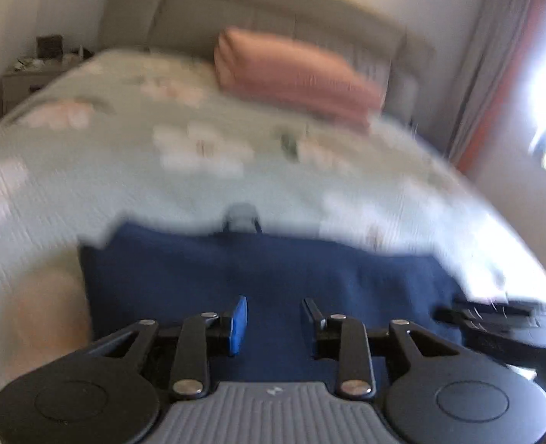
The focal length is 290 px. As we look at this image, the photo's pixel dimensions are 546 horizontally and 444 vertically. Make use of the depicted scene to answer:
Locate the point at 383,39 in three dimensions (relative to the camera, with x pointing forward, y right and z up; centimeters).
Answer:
(127.8, 61.4, 103.4)

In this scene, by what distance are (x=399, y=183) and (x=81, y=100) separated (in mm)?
818

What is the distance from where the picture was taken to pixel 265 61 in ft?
2.59

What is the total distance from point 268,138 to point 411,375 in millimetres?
596

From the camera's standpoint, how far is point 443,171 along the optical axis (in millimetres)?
1123

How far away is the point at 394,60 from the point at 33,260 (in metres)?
1.81

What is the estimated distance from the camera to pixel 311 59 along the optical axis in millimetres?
905

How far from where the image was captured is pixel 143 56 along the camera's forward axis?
0.95m

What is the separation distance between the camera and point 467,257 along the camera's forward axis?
531mm

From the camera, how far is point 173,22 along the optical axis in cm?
98.9

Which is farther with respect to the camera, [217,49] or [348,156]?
[217,49]

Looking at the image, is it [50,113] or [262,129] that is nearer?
[50,113]

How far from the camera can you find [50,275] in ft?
0.66

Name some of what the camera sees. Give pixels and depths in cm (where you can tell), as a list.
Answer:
- nightstand [26, 76]
- bedspread [121, 161]: 36.8 cm
- grey padded headboard [237, 12]: 104.3 cm
- folded pink blanket [295, 76]: 84.1 cm
- curtain [479, 88]: 139.4 cm

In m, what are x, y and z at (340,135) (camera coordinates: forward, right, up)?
(0.859, 0.213, 0.275)

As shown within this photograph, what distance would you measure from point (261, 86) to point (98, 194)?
0.68 m

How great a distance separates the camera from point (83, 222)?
26.2cm

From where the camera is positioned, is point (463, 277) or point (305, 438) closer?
point (305, 438)
